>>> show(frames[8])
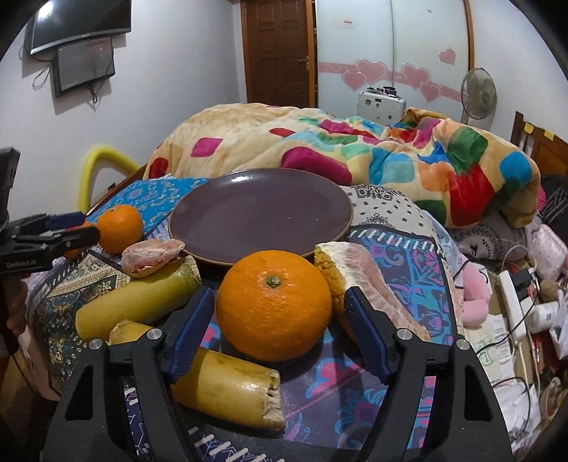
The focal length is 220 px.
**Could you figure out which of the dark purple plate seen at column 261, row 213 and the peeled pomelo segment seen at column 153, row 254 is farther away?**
the dark purple plate

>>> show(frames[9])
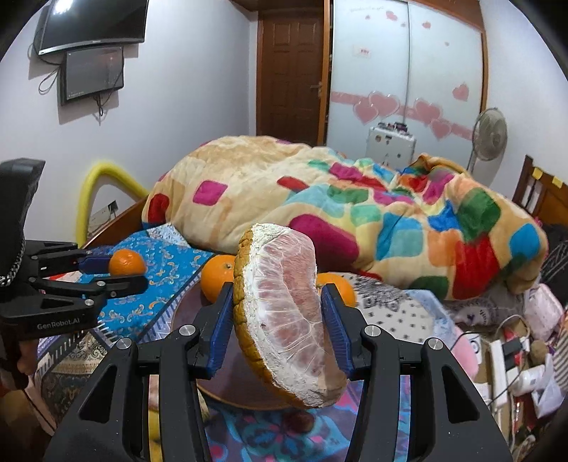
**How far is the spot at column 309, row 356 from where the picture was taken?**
approx. 88 mm

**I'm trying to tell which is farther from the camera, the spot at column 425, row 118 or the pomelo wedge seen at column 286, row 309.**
the spot at column 425, row 118

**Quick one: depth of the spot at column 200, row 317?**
approx. 86 mm

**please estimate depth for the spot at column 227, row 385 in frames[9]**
approx. 156 mm

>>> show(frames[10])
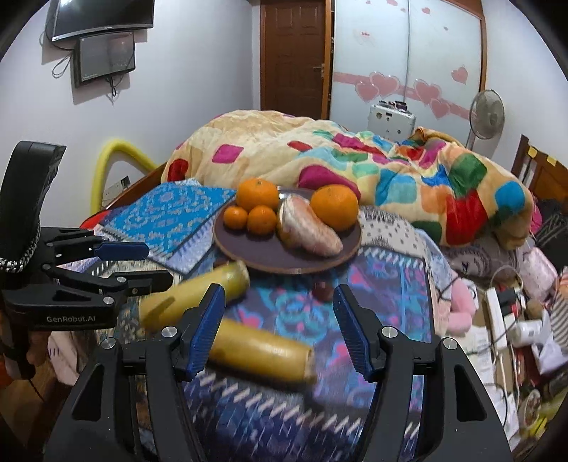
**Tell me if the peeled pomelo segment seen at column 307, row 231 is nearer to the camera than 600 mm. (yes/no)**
yes

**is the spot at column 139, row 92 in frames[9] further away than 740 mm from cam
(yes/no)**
yes

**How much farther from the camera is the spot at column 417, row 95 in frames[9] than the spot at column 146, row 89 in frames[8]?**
203 mm

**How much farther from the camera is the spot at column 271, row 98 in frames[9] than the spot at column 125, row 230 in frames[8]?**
2085 mm

